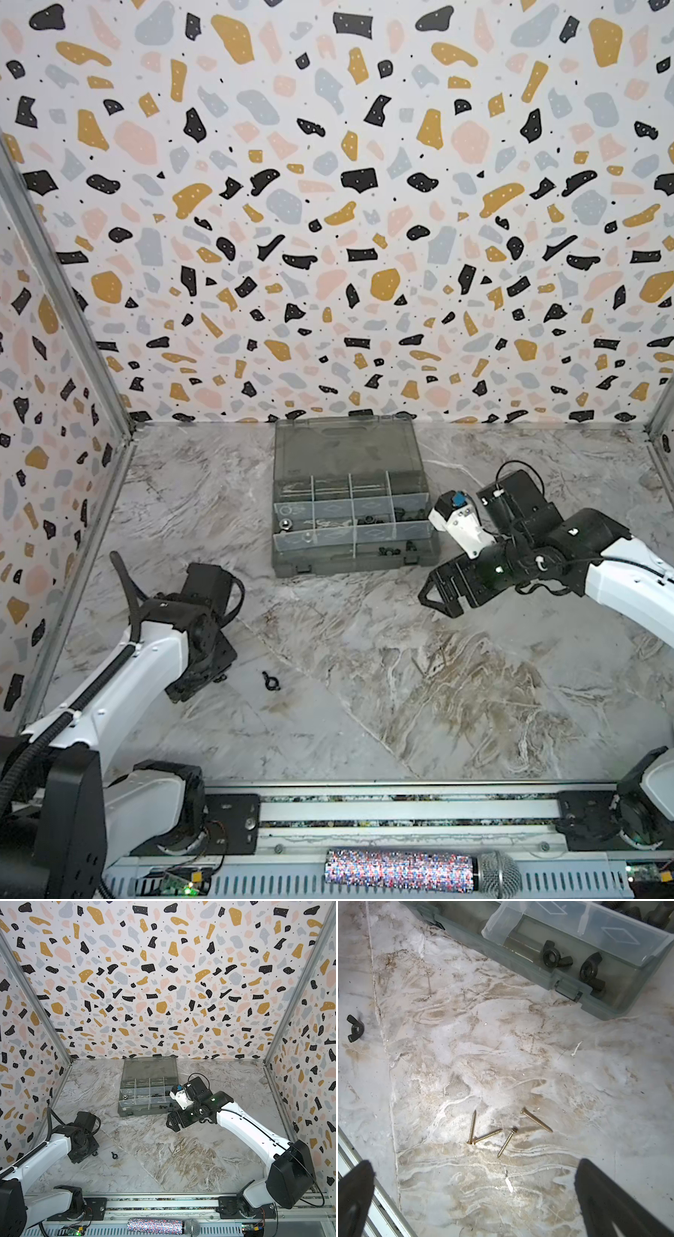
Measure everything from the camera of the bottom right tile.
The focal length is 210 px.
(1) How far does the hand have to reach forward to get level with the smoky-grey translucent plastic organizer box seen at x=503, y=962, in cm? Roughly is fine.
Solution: 20 centimetres.
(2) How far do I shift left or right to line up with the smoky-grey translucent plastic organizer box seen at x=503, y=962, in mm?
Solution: 36 millimetres right.
